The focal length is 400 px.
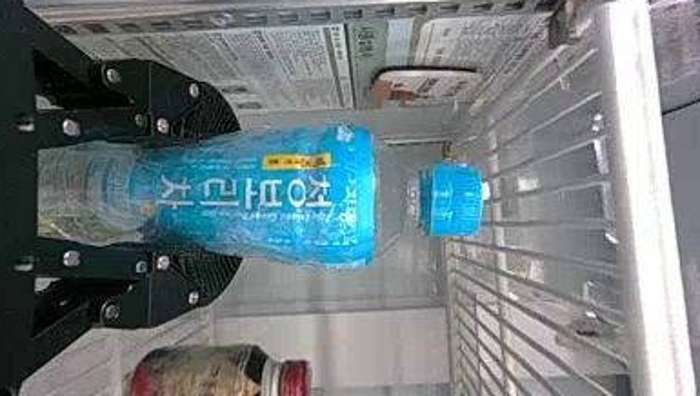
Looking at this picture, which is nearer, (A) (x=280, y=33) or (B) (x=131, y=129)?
(B) (x=131, y=129)

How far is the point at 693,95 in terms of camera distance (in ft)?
1.02

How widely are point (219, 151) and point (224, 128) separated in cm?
3.0

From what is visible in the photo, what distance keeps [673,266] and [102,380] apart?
1.090 feet

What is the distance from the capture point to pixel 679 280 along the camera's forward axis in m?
0.12

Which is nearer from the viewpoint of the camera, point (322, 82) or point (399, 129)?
point (322, 82)

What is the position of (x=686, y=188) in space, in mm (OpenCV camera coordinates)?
(304, -9, 340)

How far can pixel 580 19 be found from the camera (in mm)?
151

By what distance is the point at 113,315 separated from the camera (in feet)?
0.39

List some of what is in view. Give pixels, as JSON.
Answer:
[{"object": "wire rack", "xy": [648, 200]}]

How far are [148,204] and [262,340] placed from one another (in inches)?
14.01

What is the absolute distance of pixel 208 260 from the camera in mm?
149

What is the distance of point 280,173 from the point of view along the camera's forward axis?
12.8 centimetres

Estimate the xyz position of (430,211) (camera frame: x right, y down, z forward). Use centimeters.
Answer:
(2.7, 0.5, 13.3)

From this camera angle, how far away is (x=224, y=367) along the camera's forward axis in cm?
29.8

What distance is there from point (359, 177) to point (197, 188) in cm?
5.6

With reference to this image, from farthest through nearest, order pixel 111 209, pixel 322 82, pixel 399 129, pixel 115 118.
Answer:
pixel 399 129 > pixel 322 82 > pixel 111 209 > pixel 115 118

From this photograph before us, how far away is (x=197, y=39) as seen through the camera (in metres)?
0.19
